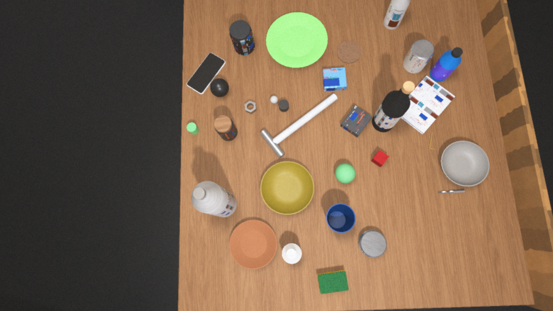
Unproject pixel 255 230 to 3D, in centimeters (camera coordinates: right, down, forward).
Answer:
(-6.8, 24.8, 117.3)

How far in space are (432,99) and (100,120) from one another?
70.44 inches

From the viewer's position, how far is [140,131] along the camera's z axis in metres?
2.049

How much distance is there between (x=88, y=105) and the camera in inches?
82.95

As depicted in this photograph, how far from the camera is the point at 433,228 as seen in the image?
114.4 centimetres

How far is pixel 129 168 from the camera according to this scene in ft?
6.574

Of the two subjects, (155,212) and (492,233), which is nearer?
(492,233)

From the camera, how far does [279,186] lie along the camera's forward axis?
120.1 cm

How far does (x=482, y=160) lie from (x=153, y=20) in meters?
1.976

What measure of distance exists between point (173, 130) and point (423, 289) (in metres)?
1.514

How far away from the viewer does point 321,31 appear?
1.309m

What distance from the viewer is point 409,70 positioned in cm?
124.8

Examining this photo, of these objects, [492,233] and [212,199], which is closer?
[212,199]

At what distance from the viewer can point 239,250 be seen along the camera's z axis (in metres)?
1.160

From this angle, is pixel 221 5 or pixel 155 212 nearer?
pixel 221 5

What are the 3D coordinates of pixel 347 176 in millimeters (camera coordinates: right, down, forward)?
(228, 68, 1135)

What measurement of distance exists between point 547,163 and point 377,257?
1372mm
